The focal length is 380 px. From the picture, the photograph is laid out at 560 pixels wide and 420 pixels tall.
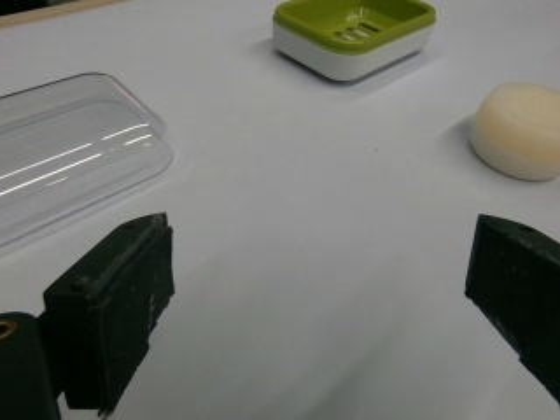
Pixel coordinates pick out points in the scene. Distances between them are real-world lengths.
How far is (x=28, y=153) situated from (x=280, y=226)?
0.530 ft

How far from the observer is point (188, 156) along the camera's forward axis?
241 millimetres

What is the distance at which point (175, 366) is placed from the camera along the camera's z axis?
15.7 cm

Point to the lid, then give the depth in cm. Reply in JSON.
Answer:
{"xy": [28, 161], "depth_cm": 22.8}

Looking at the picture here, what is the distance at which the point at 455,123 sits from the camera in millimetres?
279

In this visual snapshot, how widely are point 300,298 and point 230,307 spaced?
0.033m

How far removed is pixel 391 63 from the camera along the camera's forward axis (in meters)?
0.333

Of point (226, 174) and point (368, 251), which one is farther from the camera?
point (226, 174)

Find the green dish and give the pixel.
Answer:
(354, 32)

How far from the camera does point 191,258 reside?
0.192 m

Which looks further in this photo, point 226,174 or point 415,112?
point 415,112

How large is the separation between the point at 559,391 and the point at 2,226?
235 mm

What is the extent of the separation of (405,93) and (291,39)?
0.101 meters

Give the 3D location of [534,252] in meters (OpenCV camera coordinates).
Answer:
(0.052, 0.009, 0.076)

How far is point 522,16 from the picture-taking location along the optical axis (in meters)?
0.421

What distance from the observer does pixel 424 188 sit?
232 mm

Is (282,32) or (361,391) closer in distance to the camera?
(361,391)

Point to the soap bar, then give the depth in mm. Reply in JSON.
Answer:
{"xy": [534, 132], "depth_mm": 218}

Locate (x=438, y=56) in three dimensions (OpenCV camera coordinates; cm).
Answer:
(14.6, -14.2, 34.6)

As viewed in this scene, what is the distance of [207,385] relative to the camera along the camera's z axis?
152mm
